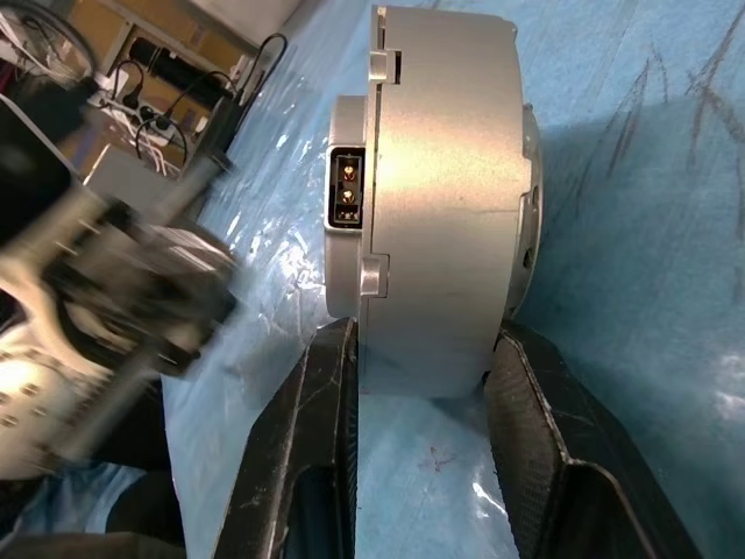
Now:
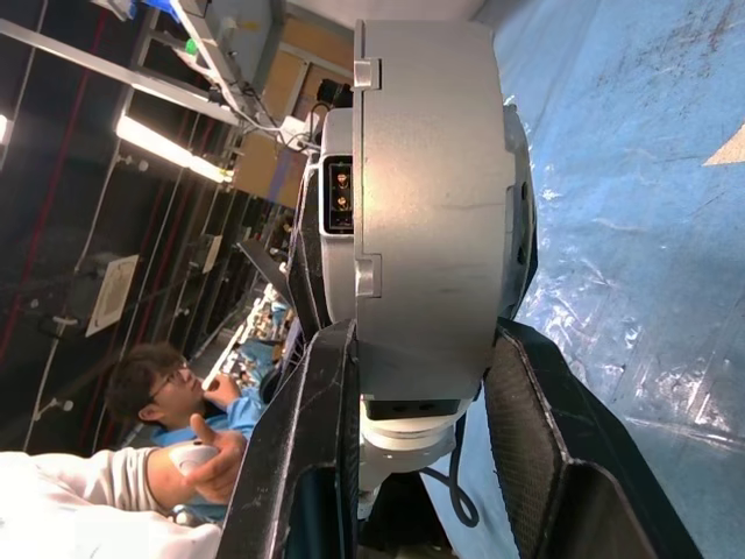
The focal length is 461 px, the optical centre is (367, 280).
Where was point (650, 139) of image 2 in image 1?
hidden
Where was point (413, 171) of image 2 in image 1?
moved
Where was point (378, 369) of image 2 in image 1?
on the gripper
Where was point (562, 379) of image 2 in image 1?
on the gripper
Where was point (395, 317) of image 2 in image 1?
moved
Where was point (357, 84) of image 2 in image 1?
moved
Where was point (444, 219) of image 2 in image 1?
moved
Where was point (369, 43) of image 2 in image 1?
moved
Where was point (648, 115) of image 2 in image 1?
hidden
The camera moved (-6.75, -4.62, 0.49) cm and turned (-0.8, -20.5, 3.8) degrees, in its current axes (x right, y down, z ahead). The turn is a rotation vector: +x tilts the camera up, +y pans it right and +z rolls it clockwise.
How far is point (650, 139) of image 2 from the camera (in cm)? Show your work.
In image 1: hidden, so can't triangulate
Depth ≈ 26.0 cm
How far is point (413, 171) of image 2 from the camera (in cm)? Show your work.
In image 1: it moved, so can't triangulate
Depth ≈ 8.3 cm
